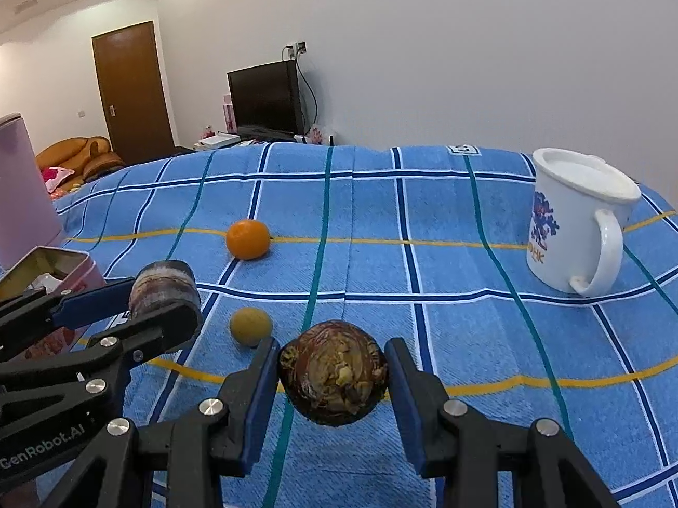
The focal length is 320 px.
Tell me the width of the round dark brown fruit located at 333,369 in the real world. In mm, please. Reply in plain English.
The round dark brown fruit located at 333,369 is roughly 37 millimeters across.

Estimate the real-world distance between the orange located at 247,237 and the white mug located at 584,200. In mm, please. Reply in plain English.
The orange located at 247,237 and the white mug located at 584,200 sit about 269 millimeters from each other.

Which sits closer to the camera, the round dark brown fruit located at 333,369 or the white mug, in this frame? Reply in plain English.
Between the round dark brown fruit located at 333,369 and the white mug, the one closer to the camera is the round dark brown fruit.

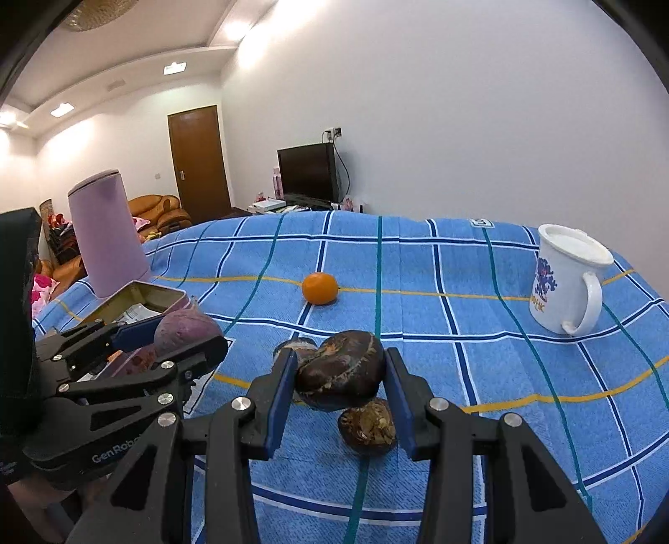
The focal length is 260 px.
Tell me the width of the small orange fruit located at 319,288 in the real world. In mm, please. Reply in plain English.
The small orange fruit located at 319,288 is roughly 39 millimeters across.

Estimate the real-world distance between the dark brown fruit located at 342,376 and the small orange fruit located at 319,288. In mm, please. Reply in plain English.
The dark brown fruit located at 342,376 and the small orange fruit located at 319,288 sit about 190 millimeters from each other.

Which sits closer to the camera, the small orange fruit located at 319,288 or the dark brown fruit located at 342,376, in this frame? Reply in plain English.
Between the small orange fruit located at 319,288 and the dark brown fruit located at 342,376, the one closer to the camera is the dark brown fruit.

